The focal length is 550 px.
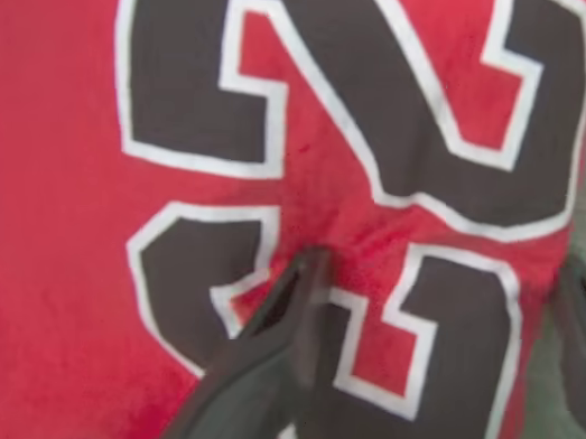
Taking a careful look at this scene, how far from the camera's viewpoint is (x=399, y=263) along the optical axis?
99 mm

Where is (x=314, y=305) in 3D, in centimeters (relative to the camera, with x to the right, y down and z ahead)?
(0.4, 1.4, 9.4)

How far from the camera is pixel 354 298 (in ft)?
0.334

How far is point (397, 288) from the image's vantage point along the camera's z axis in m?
0.097

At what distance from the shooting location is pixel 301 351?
0.087 meters

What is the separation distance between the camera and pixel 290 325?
87 millimetres

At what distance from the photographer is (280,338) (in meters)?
0.085

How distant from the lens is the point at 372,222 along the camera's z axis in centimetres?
10.0

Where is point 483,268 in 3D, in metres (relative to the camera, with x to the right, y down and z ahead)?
(0.033, 0.008, 0.092)

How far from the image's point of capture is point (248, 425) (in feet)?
0.243

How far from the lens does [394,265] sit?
0.099 meters
